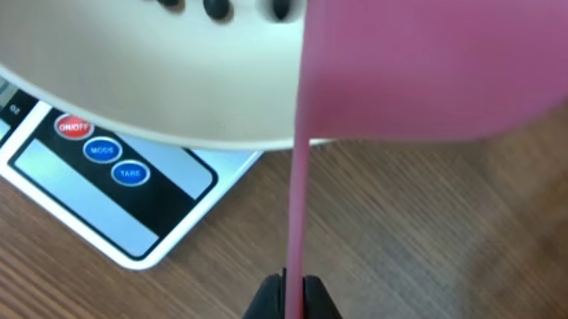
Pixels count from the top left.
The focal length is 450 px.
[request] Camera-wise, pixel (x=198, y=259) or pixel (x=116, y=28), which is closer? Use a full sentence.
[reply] Comparing pixel (x=198, y=259) with pixel (x=116, y=28), the nearer to the camera is pixel (x=116, y=28).
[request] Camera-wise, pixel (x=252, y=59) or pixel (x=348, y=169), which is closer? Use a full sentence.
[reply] Comparing pixel (x=252, y=59) with pixel (x=348, y=169), the nearer to the camera is pixel (x=252, y=59).
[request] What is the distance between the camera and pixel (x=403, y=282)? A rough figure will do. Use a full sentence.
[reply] In camera coordinates, pixel (x=403, y=282) has a depth of 23 cm.
